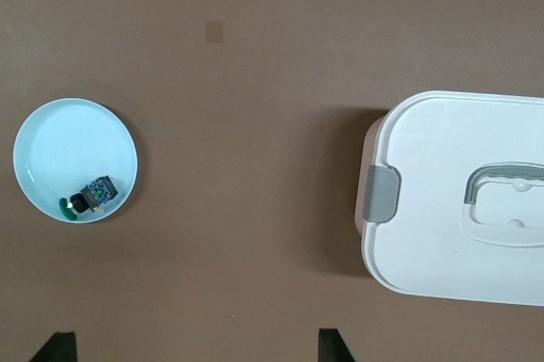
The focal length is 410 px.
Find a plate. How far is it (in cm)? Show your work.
Location: (71, 141)
Edge pixels: (13, 160), (136, 160)
Size in the image = 136 - 13 = 123 px
Real size: about 18.4 cm
Distance from the camera = focal length * real size / size in the image = 410 * 18.4 / 123 = 61.3 cm
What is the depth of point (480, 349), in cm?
65.0
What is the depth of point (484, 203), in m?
0.456
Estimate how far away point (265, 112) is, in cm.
59.9
